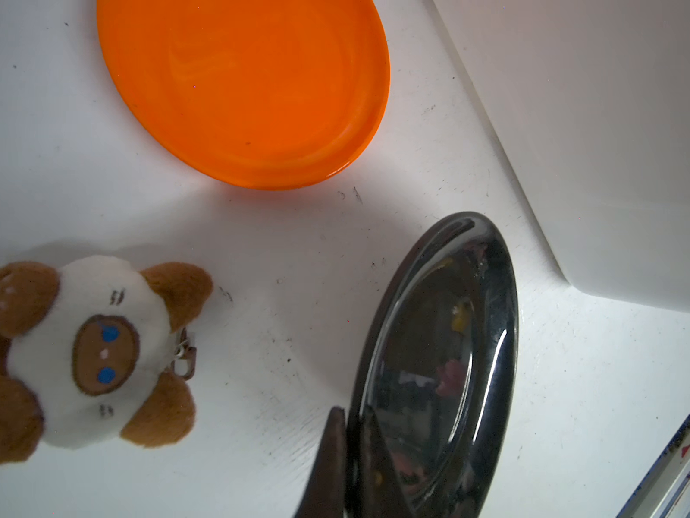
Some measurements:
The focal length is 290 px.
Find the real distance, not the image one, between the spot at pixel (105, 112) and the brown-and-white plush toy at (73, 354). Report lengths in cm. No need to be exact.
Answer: Somewhere around 11 centimeters.
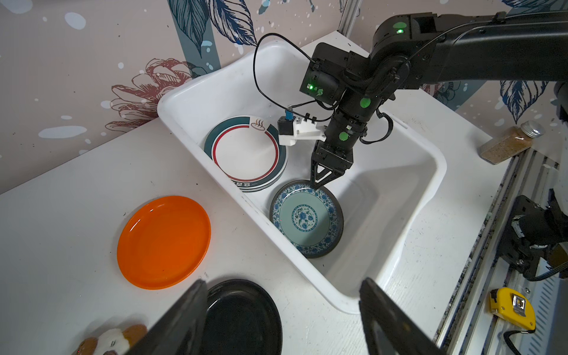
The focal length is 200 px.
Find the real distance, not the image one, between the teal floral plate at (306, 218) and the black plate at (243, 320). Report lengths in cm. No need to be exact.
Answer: Somewhere around 20 centimeters.
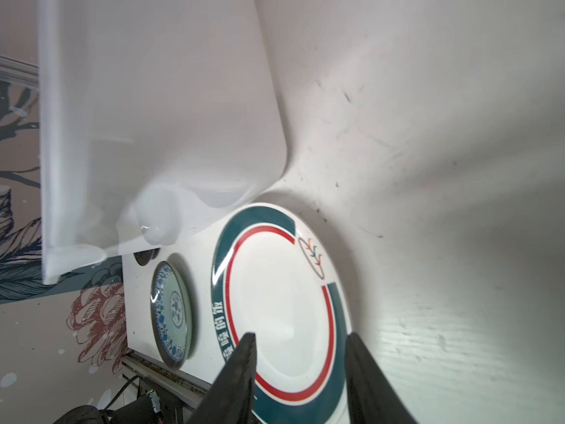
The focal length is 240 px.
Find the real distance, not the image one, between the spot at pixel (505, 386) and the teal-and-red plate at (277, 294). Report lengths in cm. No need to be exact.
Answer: Somewhere around 16 centimeters.
